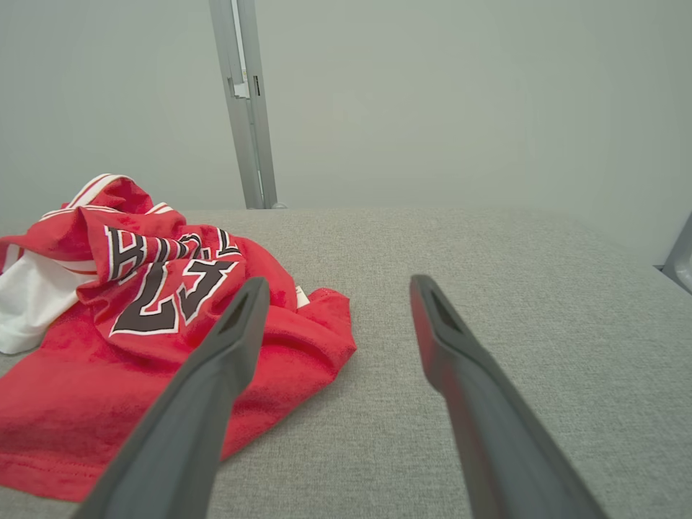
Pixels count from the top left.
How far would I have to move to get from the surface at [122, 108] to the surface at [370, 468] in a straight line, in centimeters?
Close to 78.6 cm.

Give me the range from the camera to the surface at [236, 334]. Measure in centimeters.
Its depth is about 8.2 cm.

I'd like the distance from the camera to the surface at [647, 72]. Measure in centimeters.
It's 66.1 cm away.

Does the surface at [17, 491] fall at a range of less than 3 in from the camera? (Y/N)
N

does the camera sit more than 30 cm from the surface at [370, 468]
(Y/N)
N

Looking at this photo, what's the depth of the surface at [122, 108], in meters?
Estimated at 0.673 m.

